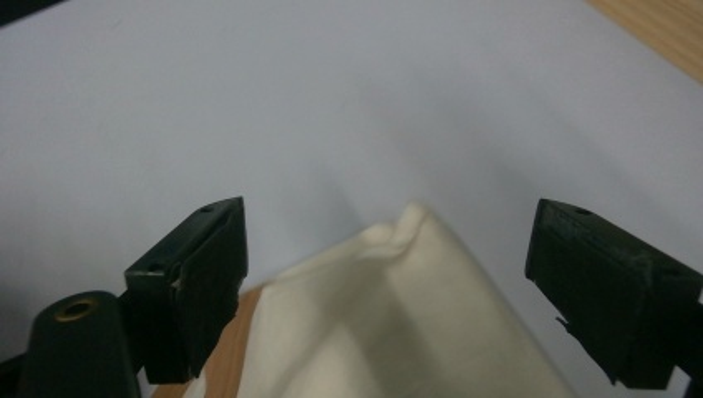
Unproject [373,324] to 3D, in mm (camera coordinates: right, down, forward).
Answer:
(9, 48, 136)

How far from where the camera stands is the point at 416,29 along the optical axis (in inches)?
7.80

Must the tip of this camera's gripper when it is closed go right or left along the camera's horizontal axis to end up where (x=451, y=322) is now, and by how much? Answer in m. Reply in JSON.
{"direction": "right", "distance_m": 0.029}

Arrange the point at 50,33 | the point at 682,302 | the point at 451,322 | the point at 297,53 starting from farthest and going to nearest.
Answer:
the point at 50,33, the point at 297,53, the point at 451,322, the point at 682,302

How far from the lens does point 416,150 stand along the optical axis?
0.167 meters

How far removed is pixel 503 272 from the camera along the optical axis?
13.9 cm

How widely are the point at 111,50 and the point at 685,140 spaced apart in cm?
30.5

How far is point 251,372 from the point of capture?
134mm

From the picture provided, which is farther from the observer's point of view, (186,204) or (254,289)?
(186,204)

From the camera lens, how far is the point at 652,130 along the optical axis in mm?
157

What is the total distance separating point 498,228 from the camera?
14.7 centimetres

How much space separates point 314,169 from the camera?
0.168m

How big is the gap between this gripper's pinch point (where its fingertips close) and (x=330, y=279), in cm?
4.5

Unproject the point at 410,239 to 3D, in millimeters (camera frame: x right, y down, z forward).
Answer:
(24, 17, 149)

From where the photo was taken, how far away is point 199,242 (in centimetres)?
7.3

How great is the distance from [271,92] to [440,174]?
0.099 metres

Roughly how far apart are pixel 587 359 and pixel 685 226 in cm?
6.6

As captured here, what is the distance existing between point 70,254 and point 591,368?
0.218 metres

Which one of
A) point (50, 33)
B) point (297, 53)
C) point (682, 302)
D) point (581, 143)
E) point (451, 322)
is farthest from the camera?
point (50, 33)

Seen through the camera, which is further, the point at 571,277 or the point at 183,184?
the point at 183,184

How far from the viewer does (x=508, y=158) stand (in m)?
0.160

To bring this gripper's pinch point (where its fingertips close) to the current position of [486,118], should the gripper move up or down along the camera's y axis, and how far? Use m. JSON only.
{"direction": "up", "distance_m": 0.044}

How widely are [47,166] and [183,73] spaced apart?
3.36 inches

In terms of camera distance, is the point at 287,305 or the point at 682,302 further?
the point at 287,305

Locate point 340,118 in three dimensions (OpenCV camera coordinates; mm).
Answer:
(-5, -40, 179)

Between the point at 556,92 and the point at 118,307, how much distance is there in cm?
19.0

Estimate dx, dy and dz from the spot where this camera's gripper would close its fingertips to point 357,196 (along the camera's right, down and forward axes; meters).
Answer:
(-0.006, -0.007, 0.048)
